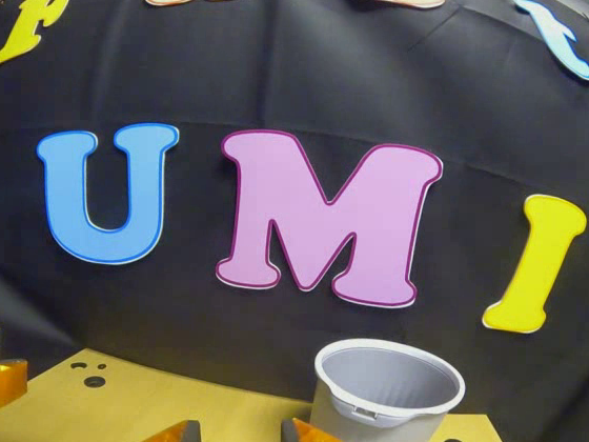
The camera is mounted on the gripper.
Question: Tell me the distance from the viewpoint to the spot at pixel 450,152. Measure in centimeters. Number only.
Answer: 47.7

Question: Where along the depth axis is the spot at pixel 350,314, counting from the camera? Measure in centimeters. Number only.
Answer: 56.7

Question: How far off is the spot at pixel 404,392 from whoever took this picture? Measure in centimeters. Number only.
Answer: 48.6

